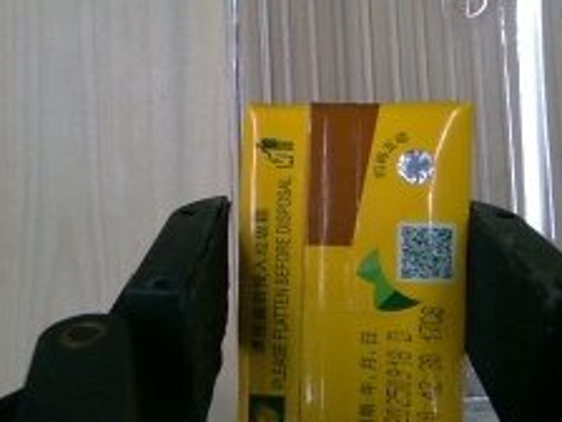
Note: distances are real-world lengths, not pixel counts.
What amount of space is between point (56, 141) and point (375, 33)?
0.131m

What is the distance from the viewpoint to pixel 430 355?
7.4 centimetres

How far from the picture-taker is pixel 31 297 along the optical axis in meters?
0.213

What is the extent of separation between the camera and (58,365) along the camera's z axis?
61 mm

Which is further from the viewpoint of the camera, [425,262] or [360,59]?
[360,59]

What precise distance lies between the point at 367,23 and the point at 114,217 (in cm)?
12.3

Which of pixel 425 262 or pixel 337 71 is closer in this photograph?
pixel 425 262

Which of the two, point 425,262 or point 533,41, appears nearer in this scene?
point 425,262

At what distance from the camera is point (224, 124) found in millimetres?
209

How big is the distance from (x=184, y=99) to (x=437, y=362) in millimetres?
162

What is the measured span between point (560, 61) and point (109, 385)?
203mm

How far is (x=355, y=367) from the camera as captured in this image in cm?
7.4

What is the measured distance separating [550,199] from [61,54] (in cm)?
19.6

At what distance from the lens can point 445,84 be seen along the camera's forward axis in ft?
0.669

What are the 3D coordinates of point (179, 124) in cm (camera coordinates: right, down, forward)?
(-3.9, -3.3, 21.1)

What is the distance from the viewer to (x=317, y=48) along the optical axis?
0.682ft

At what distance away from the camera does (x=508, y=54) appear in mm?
203

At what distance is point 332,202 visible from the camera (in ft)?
0.239

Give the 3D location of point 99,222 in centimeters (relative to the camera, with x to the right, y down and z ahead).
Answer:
(-7.0, 0.4, 21.2)

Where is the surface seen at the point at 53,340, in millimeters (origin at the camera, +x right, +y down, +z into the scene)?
(-27, 15, 65)

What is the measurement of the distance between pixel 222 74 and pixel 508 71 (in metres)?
0.108
